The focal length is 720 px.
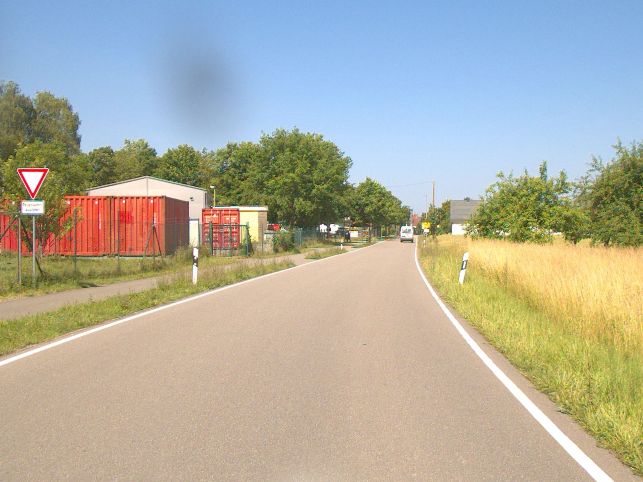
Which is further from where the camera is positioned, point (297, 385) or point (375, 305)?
point (375, 305)

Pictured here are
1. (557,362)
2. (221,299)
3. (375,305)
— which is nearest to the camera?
(557,362)

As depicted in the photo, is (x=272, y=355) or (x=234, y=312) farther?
(x=234, y=312)

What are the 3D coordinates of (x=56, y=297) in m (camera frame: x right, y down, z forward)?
(-6.15, 1.25, 16.88)

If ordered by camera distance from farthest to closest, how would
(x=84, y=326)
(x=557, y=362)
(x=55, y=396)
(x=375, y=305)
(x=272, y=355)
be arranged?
1. (x=375, y=305)
2. (x=84, y=326)
3. (x=272, y=355)
4. (x=557, y=362)
5. (x=55, y=396)

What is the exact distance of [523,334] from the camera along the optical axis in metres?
10.5

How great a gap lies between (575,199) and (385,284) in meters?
27.2

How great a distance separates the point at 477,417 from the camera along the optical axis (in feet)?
20.0

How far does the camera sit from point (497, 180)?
43.4m

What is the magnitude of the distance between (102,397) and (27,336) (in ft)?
12.9

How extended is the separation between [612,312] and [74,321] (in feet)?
27.8

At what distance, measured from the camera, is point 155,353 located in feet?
30.0

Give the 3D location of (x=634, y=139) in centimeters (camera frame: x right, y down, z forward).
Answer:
(1792, -553, 4103)

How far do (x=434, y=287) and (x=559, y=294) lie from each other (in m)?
6.26

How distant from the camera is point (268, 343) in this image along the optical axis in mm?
10001

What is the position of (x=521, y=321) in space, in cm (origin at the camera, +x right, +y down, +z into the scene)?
(328, 125, 1178)

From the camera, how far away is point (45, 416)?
237 inches

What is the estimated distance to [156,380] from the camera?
7466 millimetres

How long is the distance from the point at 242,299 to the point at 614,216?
96.9 feet

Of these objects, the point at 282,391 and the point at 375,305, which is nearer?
the point at 282,391

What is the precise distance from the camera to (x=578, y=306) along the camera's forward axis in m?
13.1

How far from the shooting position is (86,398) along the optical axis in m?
6.70

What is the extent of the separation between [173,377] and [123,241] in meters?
26.2
